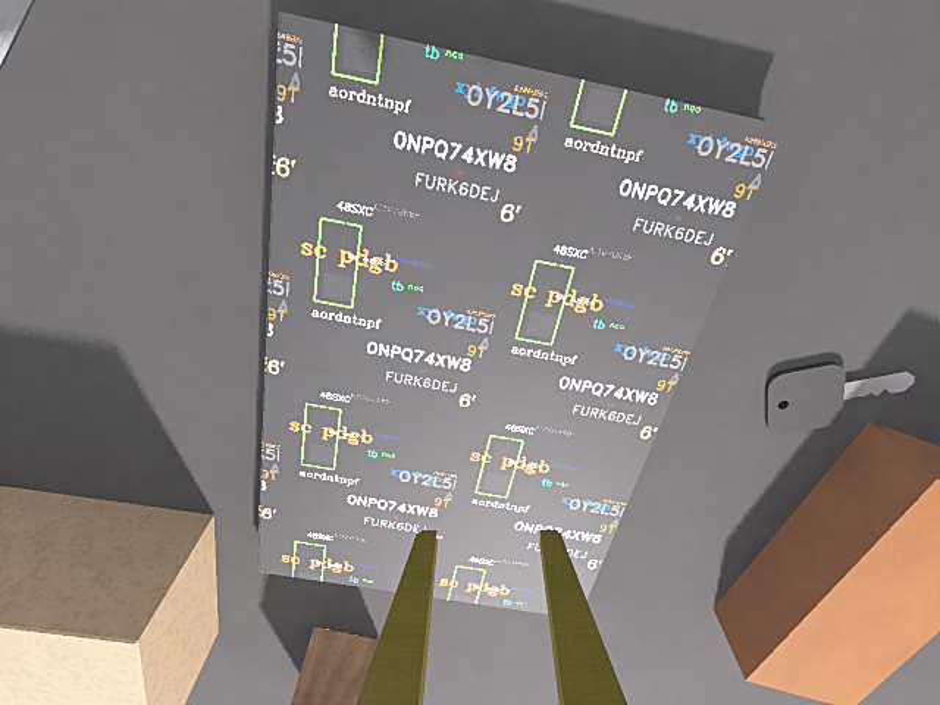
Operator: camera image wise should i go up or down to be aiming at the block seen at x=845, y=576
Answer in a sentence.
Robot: For the fingers to point right at the block seen at x=845, y=576, the wrist-cam view says move down.
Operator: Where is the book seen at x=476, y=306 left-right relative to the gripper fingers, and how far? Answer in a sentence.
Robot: The TCP must translate sideways to align with the book seen at x=476, y=306, by 0.4 cm to the left.
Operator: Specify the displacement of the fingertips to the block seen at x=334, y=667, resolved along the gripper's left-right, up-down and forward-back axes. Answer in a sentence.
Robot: To touch the block seen at x=334, y=667, the robot must shift its gripper 6.9 cm to the left, 14.7 cm down and 6.6 cm forward.
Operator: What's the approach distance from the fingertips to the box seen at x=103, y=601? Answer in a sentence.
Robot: To be level with the box seen at x=103, y=601, the gripper must still advance 3.6 cm.
